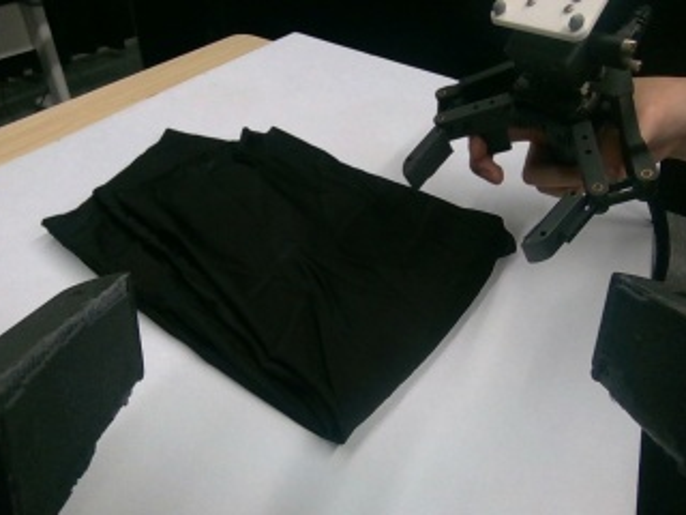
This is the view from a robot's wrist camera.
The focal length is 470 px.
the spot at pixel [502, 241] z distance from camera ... 36.6 cm
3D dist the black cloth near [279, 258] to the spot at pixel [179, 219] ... 8.2 cm
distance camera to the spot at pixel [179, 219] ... 33.6 cm
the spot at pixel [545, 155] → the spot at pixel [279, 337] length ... 21.6 cm
